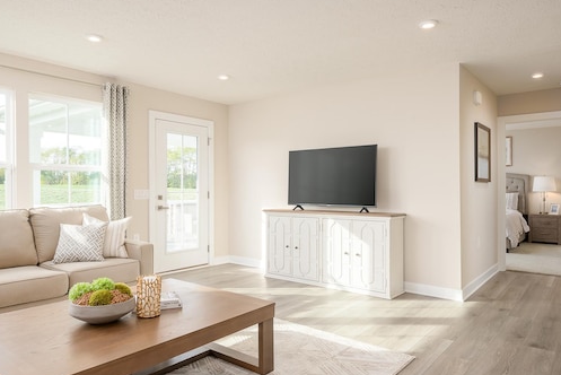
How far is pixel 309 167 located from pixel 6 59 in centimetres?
345

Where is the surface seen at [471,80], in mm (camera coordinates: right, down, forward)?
(2111, -1181, 4469)

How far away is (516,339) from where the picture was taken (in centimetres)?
303

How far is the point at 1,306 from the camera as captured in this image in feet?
9.18

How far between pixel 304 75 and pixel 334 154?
1.01 meters

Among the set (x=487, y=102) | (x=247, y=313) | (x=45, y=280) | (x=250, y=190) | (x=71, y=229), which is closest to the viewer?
(x=247, y=313)

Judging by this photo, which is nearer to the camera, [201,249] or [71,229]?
[71,229]

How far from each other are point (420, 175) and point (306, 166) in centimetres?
143

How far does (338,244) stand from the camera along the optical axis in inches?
179

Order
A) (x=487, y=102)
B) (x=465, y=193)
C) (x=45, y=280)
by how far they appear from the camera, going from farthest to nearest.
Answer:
(x=487, y=102) → (x=465, y=193) → (x=45, y=280)

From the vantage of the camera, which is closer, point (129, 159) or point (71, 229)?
point (71, 229)

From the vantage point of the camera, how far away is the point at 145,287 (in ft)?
7.03

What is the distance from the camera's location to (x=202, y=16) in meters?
3.01

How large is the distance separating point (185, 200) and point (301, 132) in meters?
1.88

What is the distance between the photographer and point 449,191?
416cm

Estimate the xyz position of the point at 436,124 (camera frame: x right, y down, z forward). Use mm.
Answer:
(1636, -659, 4234)

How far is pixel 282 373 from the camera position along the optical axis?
2.42 m

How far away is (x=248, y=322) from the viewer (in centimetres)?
225

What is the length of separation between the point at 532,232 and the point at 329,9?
734 centimetres

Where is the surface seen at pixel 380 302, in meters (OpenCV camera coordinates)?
(1.00, 1.15, 4.01)

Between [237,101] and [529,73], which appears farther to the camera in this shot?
[237,101]

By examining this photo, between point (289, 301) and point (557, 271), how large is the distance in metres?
3.90

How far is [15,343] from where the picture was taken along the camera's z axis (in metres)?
1.76
